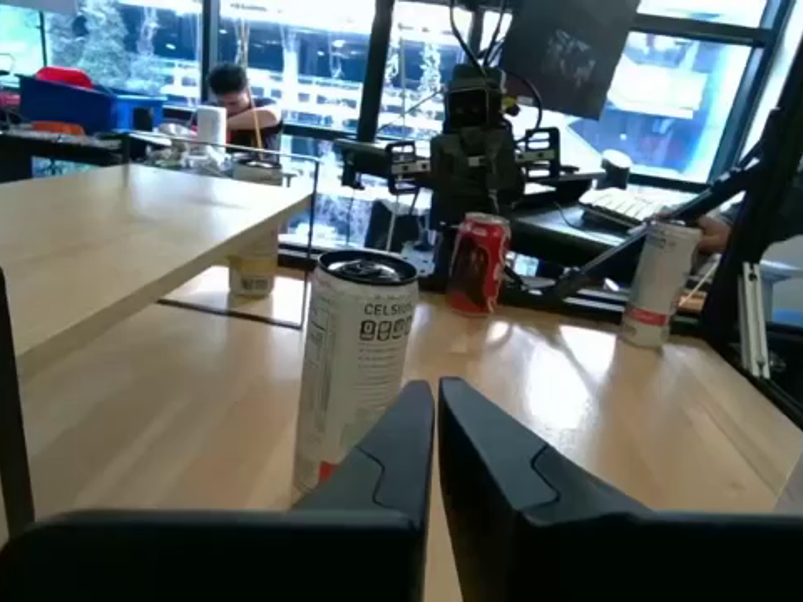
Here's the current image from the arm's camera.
Q: From the image, estimate how long the white can seen at (666, 258) really is. Answer in inches. A rough figure will do. Digits only.
A: 6
